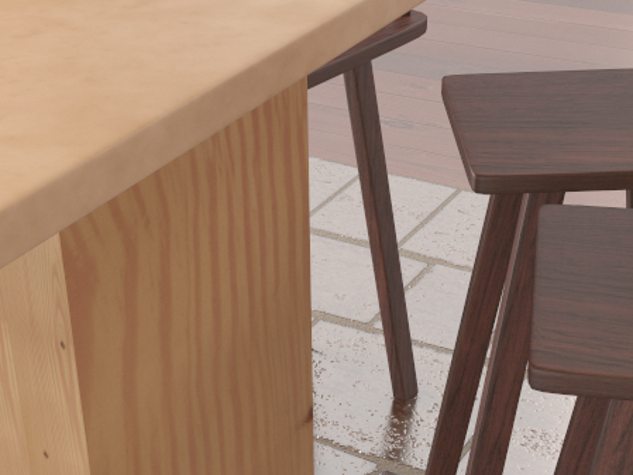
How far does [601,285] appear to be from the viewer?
1.46 metres

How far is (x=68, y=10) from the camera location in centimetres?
109

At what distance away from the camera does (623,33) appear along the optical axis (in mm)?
4838

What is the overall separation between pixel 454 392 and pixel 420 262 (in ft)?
3.42

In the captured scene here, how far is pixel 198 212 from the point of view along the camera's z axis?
159 centimetres

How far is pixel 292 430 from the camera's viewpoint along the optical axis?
197 centimetres

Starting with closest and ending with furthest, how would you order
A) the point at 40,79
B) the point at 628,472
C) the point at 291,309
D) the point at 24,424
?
the point at 40,79 < the point at 628,472 < the point at 24,424 < the point at 291,309

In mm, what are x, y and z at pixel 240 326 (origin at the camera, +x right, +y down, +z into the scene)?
(-107, 125, 1751)

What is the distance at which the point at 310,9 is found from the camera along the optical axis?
1.07 m

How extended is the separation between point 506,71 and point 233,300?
117 inches

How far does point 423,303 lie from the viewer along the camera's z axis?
10.2ft

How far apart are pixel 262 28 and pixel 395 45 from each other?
1259 mm

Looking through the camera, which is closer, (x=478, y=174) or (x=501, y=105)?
(x=478, y=174)

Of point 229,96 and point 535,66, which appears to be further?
point 535,66

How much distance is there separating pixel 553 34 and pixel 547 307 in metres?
3.59

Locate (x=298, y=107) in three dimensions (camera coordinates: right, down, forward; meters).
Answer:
(-0.03, -0.18, 1.76)

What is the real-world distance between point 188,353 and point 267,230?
22 centimetres

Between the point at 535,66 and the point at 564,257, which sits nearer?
the point at 564,257

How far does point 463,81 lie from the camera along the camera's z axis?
204 cm

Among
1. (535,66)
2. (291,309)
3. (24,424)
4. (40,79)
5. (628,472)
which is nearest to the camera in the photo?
(40,79)

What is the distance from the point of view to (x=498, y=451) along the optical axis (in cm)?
200

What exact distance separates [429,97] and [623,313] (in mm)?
2958

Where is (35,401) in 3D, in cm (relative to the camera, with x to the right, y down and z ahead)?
(-34, 20, 150)
